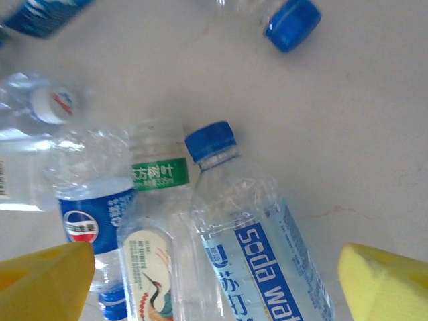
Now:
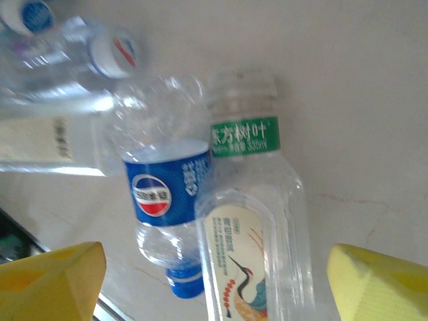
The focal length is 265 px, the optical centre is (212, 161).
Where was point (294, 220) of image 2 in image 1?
[192, 240]
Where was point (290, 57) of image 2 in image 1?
[197, 111]
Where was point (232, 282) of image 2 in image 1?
[146, 295]
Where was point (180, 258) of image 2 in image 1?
[107, 281]
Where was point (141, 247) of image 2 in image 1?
hidden
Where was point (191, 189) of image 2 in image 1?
[116, 221]
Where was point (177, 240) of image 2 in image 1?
[104, 266]
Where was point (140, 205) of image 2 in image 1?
[71, 236]
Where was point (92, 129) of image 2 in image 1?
[29, 169]
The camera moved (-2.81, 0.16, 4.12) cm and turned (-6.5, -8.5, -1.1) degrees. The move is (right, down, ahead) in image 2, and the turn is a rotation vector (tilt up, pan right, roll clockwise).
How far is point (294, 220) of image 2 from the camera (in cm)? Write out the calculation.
Match in image 1: (192, 240)
Lens distortion: small
With the camera's turn undone = (192, 240) rotated by (6.5, 8.5, 1.1) degrees = (230, 208)
Shift in x = 230 - 294 = -64 px
Pixels from centre = 230 - 212 = 18 px
Depth = (focal length * move right - pixels from centre * move ahead) / shift = (265 * (-2.81) - 18 * 4.12) / (-64) = (-744.65 - 74.16) / (-64) = -818.81 / (-64) = 12.8 cm
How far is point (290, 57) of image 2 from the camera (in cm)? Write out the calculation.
Match in image 1: (197, 111)
Lens distortion: small
With the camera's turn undone = (197, 111) rotated by (6.5, 8.5, 1.1) degrees = (238, 79)
Shift in x = 238 - 290 = -52 px
Pixels from centre = 238 - 212 = 26 px
Depth = (focal length * move right - pixels from centre * move ahead) / shift = (265 * (-2.81) - 26 * 4.12) / (-52) = (-744.65 - 107.12) / (-52) = -851.77 / (-52) = 16.4 cm
